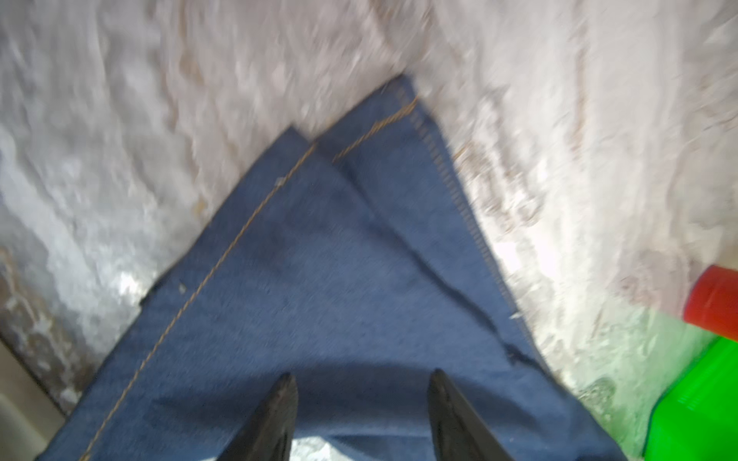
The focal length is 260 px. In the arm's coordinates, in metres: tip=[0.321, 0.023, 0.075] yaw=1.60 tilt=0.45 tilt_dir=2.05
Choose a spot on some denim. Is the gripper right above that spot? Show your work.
Denim: pixel (336, 274)
Going straight down, the gripper lands at: (321, 303)
Gap right in the image ≈ 0.009 m
Gap up in the image ≈ 0.015 m
Image right, in the arm's axes = (cos(yaw), sin(yaw)) = (cos(1.60), sin(1.60)) = (-0.029, 1.000)
Image up, in the arm's axes = (-sin(yaw), cos(yaw)) = (-1.000, -0.029)
Move = gap right * image right + gap up * image up = 0.009 * (-0.029, 1.000) + 0.015 * (-1.000, -0.029) = (-0.015, 0.009) m
Target = tip + move = (0.321, 0.023) + (-0.015, 0.009) = (0.306, 0.032) m
Length of the move = sqrt((-0.015)^2 + 0.009^2) = 0.017 m
Lined up (within 0.02 m)? 0.017 < 0.02, so yes
